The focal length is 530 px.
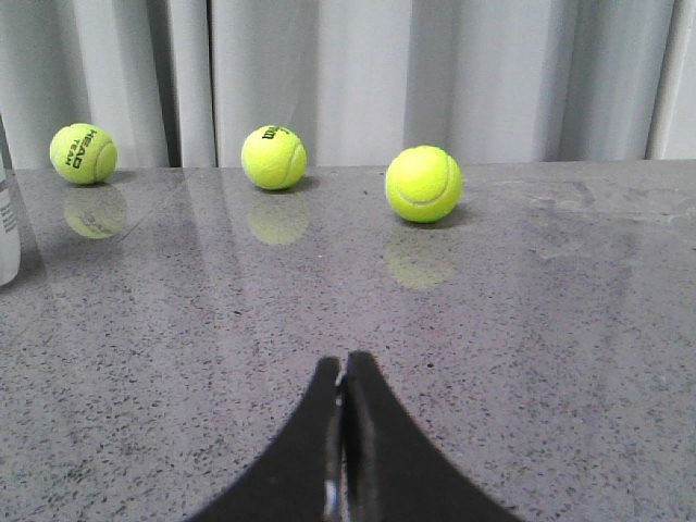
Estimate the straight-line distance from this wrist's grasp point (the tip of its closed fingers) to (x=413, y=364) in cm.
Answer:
17.0

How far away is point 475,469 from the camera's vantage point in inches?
8.52

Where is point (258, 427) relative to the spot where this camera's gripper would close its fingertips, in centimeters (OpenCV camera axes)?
(-4.2, 4.8, 12.4)

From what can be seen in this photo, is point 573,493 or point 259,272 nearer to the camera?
point 573,493

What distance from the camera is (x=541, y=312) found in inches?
12.91

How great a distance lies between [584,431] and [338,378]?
7.10 inches

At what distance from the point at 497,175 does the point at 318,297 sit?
0.341m

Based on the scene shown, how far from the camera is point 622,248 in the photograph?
0.414 m

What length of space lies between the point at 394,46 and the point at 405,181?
243 millimetres

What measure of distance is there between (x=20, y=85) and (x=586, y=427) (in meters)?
0.695

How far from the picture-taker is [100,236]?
1.503 feet

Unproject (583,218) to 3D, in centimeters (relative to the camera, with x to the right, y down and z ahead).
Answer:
(21.2, -2.7, 47.8)

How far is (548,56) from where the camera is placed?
61.2 cm

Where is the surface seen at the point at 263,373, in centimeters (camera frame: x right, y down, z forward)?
(-4.2, 6.5, 27.7)

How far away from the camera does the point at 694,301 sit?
337 mm

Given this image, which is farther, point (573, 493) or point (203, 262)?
point (203, 262)

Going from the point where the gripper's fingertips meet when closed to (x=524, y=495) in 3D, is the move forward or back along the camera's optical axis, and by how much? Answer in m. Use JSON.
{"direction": "forward", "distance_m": 0.088}

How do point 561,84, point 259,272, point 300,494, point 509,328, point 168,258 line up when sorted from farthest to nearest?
1. point 561,84
2. point 168,258
3. point 259,272
4. point 509,328
5. point 300,494

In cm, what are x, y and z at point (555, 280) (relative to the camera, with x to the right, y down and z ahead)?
(14.4, 2.2, 36.8)

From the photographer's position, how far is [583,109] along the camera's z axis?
0.655m

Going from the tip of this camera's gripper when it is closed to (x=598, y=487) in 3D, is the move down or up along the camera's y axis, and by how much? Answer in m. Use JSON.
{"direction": "down", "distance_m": 0.060}

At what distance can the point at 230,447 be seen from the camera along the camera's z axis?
23.0cm

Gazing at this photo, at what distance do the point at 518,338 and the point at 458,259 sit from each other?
4.30 inches

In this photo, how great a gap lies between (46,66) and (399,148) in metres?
0.441

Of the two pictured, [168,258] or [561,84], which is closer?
[168,258]

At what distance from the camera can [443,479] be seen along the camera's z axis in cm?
7.0

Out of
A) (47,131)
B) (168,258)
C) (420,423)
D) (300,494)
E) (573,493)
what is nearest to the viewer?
(300,494)
